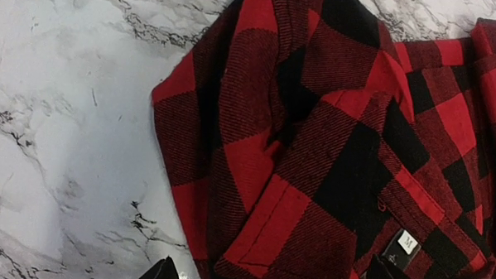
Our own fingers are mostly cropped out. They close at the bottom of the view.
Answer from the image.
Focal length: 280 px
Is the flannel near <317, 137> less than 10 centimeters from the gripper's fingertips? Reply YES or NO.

YES

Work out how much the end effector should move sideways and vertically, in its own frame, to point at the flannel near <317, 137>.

right: 1.8 centimeters, then up: 3.8 centimeters

